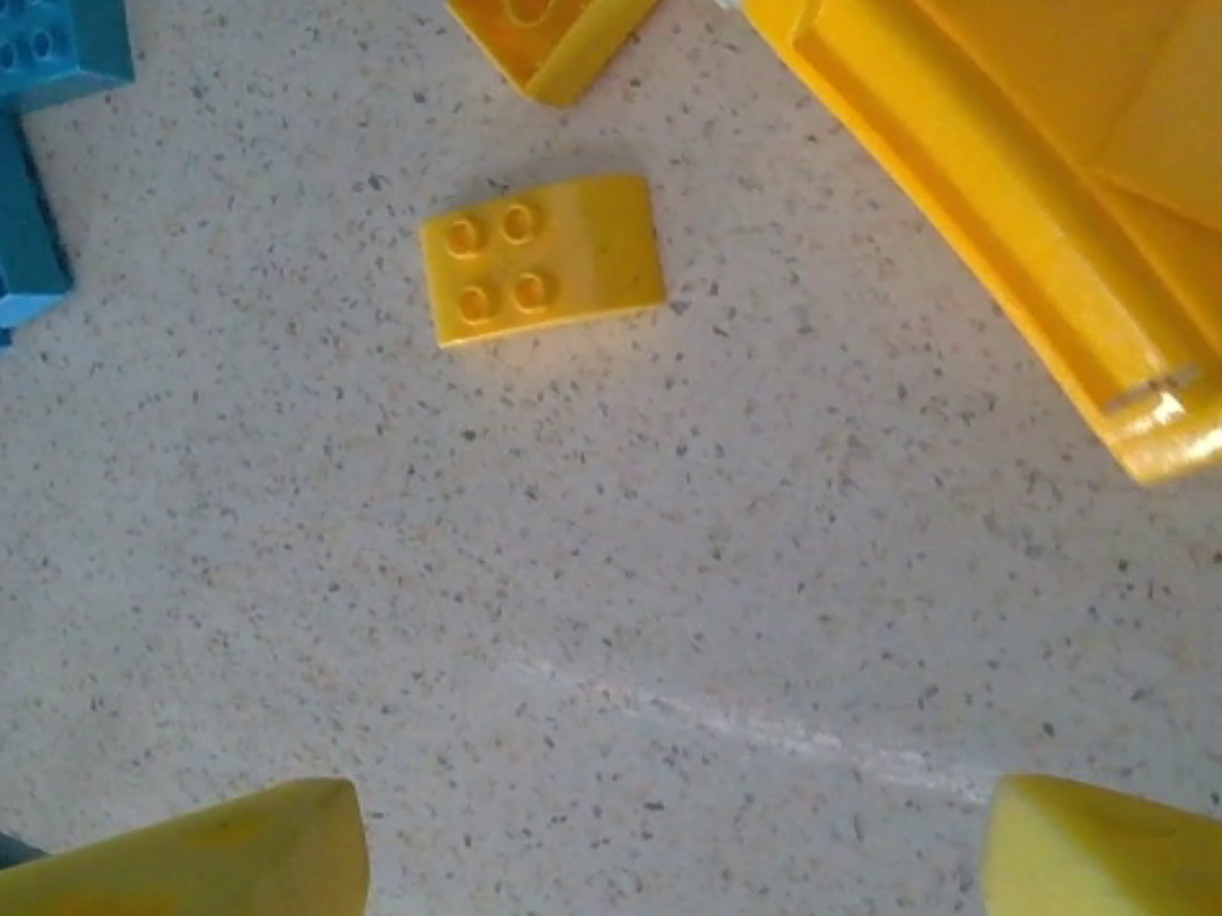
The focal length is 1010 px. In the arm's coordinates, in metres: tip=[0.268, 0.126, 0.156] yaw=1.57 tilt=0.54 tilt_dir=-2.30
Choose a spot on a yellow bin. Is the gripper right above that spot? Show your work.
Yellow bin: at (989, 160)
Spot straight below the gripper: (937, 539)
Gap right in the picture ≈ 0.015 m
Gap up in the picture ≈ 0.075 m
Picture right, in the arm's axes = (cos(yaw), sin(yaw)) = (cos(1.57), sin(1.57)) = (0.001, 1.000)
Picture up, in the arm's axes = (-sin(yaw), cos(yaw)) = (-1.000, 0.001)
Move = gap right · picture right + gap up · picture up = 0.015 · (0.001, 1.000) + 0.075 · (-1.000, 0.001) = (-0.075, 0.015) m
New position = tip + move = (0.268, 0.126) + (-0.075, 0.015) = (0.193, 0.141) m
Distance to move = √((-0.075)² + 0.015²) = 0.076 m
Lined up (within 0.02 m)? 0.076 ≥ 0.02, so no
